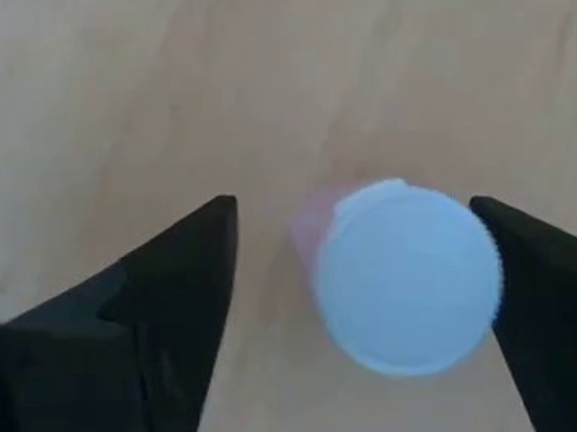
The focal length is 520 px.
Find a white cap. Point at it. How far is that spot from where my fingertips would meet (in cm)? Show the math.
Where the fingertips would meet: at (356, 231), depth ≈ 10.9 cm
White cap: at (409, 280), depth ≈ 7.1 cm
Forward = object depth - fingertip depth = 7.1 - 10.9 = -3.8 cm
Right of the fingertips ≈ 0.4 cm
Down from the fingertips ≈ 0.0 cm
Total distance = sqrt(forward^2 + right^2 + down^2) = sqrt((-3.8)^2 + 0.4^2 + 0.0^2) = 3.8 cm
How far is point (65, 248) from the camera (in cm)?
12.5
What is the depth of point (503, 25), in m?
0.139
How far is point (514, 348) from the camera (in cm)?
8.8
